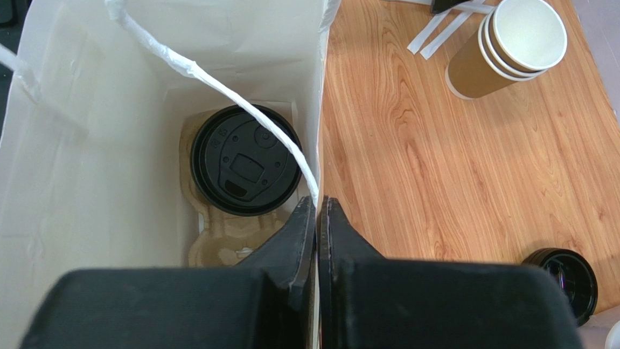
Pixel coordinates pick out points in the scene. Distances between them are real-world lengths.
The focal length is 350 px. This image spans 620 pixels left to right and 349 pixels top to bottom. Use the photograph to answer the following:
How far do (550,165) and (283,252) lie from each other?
1.678 feet

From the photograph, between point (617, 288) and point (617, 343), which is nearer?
point (617, 343)

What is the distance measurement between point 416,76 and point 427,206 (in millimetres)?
171

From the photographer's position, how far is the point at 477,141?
0.454 metres

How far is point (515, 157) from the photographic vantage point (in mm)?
460

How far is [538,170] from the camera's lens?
18.25 inches

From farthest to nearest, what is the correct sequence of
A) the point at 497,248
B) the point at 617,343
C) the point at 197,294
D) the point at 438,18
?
the point at 438,18 > the point at 497,248 > the point at 617,343 > the point at 197,294

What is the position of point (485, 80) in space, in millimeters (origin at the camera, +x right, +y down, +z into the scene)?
(206, -110, 398)

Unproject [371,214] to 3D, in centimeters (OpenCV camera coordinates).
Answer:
(7.3, 4.7, 41.0)

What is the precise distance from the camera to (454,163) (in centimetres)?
44.2

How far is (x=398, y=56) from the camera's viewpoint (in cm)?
45.4

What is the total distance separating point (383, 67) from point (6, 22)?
1.386ft

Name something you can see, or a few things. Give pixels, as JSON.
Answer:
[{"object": "cardboard carrier", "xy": [220, 248]}, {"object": "bag", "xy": [257, 41]}]

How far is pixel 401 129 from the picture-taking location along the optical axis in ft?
1.432

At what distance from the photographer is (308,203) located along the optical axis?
0.133 m

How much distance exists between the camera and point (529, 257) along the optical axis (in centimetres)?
41.8

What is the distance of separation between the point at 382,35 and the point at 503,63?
161mm

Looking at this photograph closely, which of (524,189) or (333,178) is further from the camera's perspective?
(524,189)
